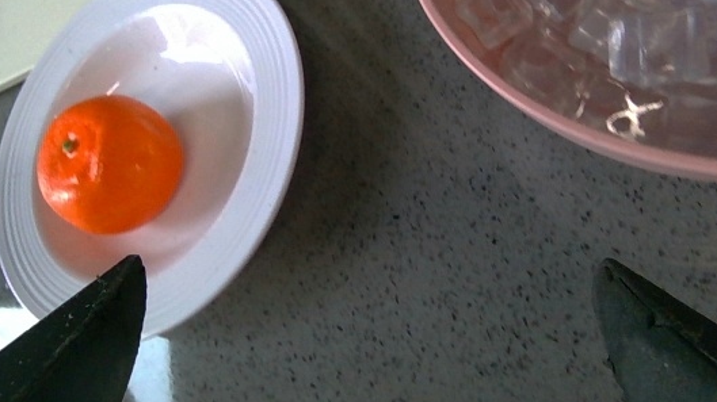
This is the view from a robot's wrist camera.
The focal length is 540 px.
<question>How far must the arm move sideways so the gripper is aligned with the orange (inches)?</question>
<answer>Left: 4.4 inches</answer>
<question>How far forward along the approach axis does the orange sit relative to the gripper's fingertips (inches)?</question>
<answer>About 5.7 inches</answer>
